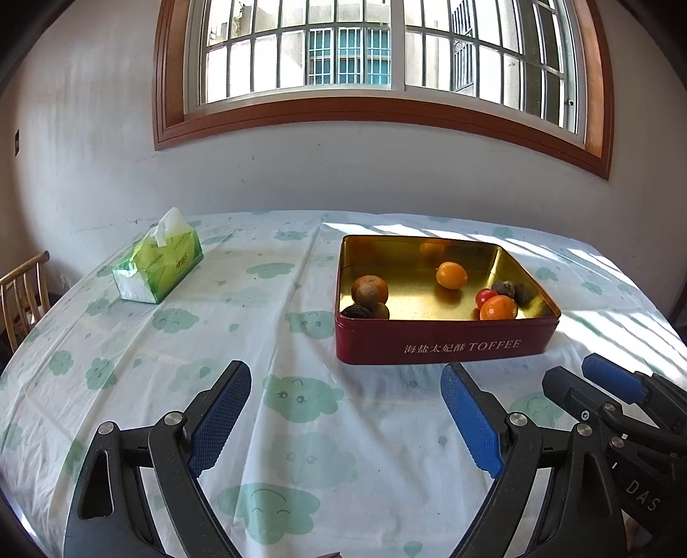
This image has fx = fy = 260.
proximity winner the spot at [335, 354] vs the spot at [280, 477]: spot at [280, 477]
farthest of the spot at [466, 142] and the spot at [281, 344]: spot at [466, 142]
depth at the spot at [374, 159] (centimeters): 62.1
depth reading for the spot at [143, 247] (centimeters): 29.5
